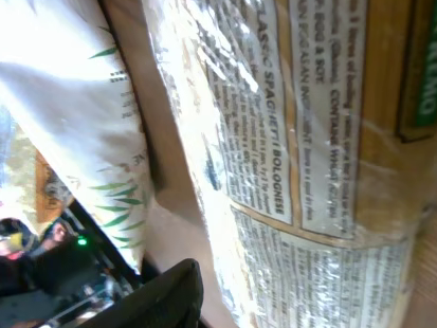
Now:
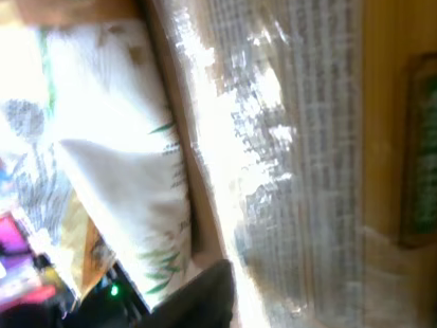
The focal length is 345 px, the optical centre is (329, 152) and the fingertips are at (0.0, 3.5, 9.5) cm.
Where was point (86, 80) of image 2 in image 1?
out of view
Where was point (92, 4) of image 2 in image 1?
out of view
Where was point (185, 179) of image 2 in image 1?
[137, 110]
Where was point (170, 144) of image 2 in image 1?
[116, 71]
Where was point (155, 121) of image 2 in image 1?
[95, 43]
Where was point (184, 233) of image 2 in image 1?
[141, 166]
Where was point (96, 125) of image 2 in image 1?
[27, 46]
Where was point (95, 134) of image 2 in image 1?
[26, 57]
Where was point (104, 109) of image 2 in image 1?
[33, 28]
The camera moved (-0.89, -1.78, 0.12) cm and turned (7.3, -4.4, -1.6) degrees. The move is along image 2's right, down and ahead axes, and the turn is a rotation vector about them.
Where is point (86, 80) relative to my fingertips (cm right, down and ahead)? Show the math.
Match in image 1: out of view, so can't triangulate
Depth ≈ 15.9 cm
Right of the camera ≈ -11.4 cm
Down from the camera ≈ -3.3 cm
Offset = (right, down, depth) - fingertips = (-11.4, -3.3, 15.9) - (0.0, 3.5, 9.5) = (-11.4, -6.8, 6.4) cm
Is that point where the fingertips would close? no
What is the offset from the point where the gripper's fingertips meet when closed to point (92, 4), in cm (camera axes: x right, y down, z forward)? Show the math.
Match in image 1: out of view, so can't triangulate
Depth ≈ 15.2 cm
Right of the camera ≈ -10.6 cm
Down from the camera ≈ -6.6 cm
Offset = (right, down, depth) - fingertips = (-10.6, -6.6, 15.2) - (0.0, 3.5, 9.5) = (-10.6, -10.1, 5.7) cm
Is that point where the fingertips would close? no
